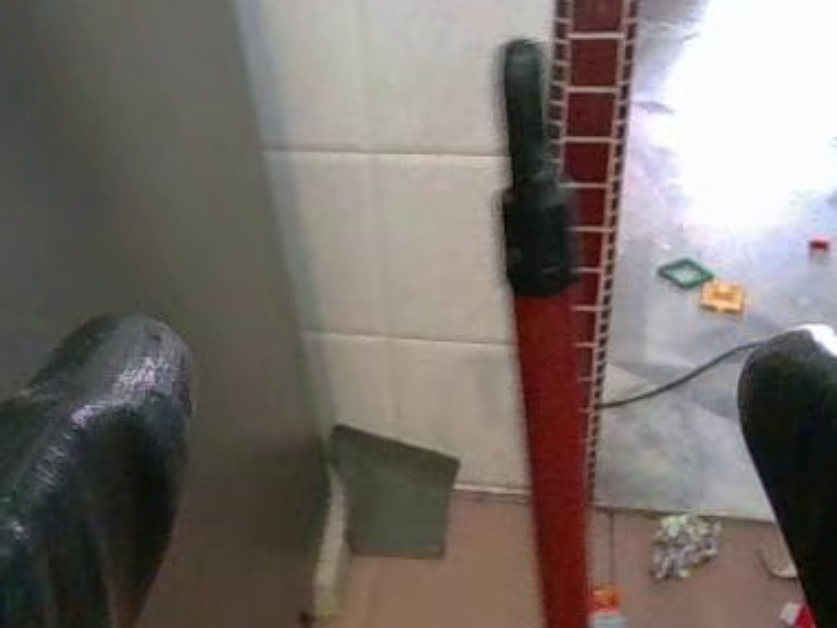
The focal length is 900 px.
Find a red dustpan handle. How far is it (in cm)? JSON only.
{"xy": [536, 203], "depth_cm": 25.2}
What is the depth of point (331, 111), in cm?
90.9
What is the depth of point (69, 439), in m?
0.073
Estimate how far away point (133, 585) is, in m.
0.085
